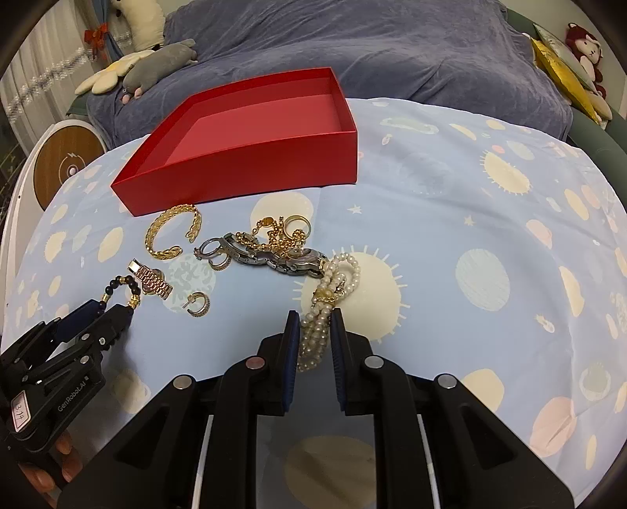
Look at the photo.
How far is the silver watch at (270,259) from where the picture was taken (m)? 0.157
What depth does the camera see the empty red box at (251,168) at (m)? 0.179
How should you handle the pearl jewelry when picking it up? Grip it gently and lift it slowly so the strand doesn't snap or snag on the other jewelry.
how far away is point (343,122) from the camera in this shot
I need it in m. 0.222
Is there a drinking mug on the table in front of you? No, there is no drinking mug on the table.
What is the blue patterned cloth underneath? The jewelry and the red box
